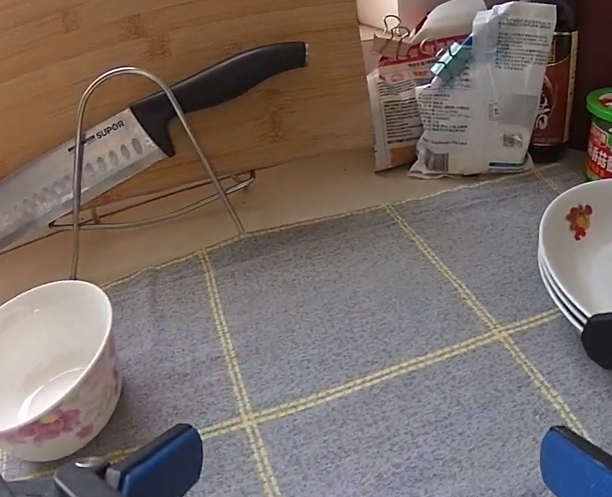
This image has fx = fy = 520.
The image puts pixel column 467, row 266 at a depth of 13.3 inches.
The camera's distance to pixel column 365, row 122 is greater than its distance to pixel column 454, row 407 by 5.6 inches.
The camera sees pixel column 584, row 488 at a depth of 4.0 inches.
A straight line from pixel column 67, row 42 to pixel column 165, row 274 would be 7.7 inches long.
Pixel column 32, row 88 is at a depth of 13.6 inches.
